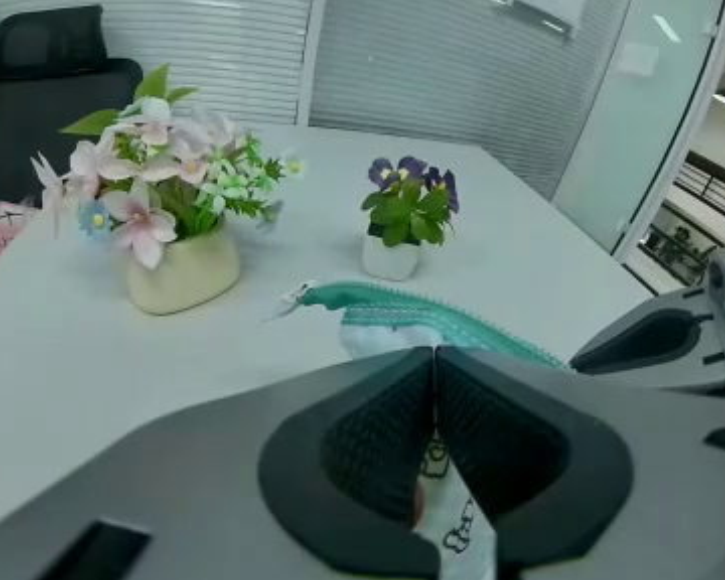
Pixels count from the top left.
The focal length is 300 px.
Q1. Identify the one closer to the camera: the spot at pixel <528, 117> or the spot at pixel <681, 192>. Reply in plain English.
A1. Comparing the spot at pixel <528, 117> with the spot at pixel <681, 192>, the nearer to the camera is the spot at pixel <528, 117>.

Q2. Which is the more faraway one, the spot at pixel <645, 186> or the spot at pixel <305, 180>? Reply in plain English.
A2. Between the spot at pixel <305, 180> and the spot at pixel <645, 186>, the one that lies farther from the camera is the spot at pixel <645, 186>.

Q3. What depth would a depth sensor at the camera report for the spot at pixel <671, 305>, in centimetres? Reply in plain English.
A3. The depth of the spot at pixel <671, 305> is 14.6 centimetres.

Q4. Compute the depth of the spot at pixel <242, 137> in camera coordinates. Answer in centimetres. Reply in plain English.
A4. The distance between the lens and the spot at pixel <242, 137> is 28.2 centimetres.

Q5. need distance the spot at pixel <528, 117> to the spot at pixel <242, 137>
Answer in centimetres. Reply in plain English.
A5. The straight-line distance between the spot at pixel <528, 117> and the spot at pixel <242, 137> is 102.4 centimetres.

